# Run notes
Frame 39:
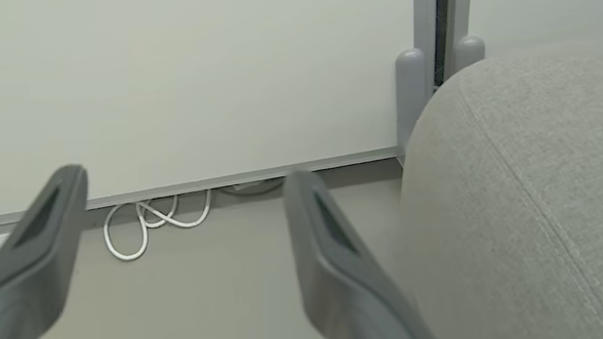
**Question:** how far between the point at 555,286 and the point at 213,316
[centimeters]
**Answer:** 49cm

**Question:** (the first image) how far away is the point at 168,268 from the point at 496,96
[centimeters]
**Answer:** 54cm

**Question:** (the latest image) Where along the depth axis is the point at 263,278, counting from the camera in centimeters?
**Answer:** 74cm

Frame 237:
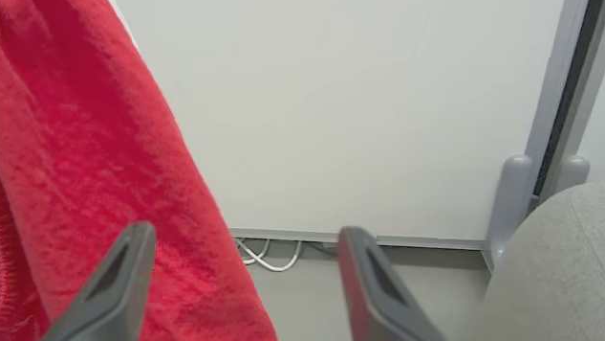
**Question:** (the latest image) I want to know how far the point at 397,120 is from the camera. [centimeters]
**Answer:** 73cm

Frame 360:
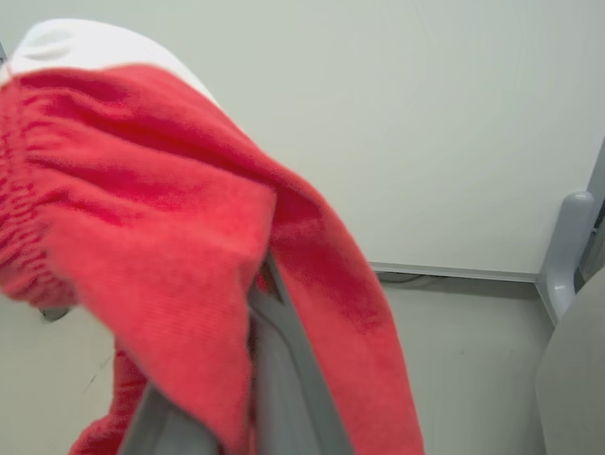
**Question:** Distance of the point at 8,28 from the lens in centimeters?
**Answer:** 61cm

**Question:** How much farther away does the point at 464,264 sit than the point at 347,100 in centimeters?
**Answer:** 14cm

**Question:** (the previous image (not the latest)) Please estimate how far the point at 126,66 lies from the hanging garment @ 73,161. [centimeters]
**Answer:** 3cm

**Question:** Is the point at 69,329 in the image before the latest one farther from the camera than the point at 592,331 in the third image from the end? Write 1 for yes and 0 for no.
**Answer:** 0

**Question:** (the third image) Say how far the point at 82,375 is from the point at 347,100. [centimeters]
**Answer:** 66cm

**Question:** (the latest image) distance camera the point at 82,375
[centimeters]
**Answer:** 67cm

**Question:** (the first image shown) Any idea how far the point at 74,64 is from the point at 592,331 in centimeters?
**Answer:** 64cm

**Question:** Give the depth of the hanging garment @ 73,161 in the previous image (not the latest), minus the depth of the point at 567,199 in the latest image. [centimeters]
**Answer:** -49cm

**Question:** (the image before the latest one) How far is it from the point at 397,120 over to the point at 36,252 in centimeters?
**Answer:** 64cm

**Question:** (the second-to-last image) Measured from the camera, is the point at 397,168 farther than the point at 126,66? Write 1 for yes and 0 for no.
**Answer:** 1

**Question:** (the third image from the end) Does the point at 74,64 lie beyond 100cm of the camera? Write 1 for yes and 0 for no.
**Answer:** 0

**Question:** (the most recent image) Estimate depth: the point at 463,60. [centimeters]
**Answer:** 55cm

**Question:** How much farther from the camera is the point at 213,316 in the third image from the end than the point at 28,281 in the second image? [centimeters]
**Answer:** 55cm

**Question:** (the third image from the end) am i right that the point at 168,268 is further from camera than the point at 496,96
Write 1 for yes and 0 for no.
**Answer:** 1

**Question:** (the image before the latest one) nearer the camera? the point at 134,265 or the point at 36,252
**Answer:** the point at 134,265

